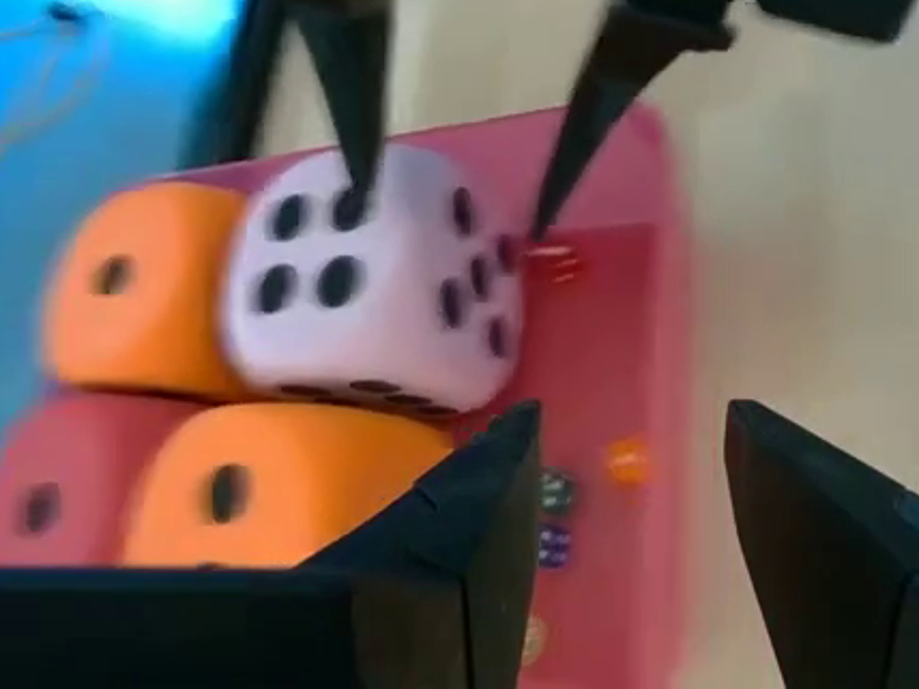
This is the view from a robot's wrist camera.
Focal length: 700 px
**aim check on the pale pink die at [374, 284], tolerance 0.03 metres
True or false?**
False

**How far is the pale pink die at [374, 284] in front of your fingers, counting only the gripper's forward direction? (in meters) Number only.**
0.097

